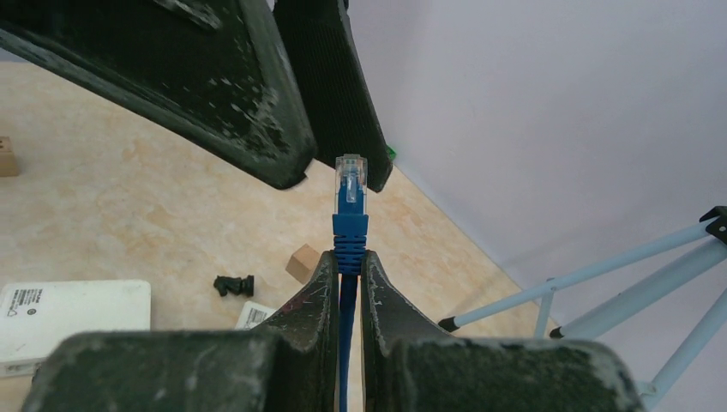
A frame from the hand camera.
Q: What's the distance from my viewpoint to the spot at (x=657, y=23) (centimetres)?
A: 47.8 cm
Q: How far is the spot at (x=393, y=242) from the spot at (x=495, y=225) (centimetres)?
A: 22.6 cm
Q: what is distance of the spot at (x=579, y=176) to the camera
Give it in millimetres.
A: 581 mm
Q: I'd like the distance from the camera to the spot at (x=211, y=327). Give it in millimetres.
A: 367 mm
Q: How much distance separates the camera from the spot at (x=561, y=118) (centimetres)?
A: 57.7 cm
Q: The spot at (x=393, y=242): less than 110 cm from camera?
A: yes
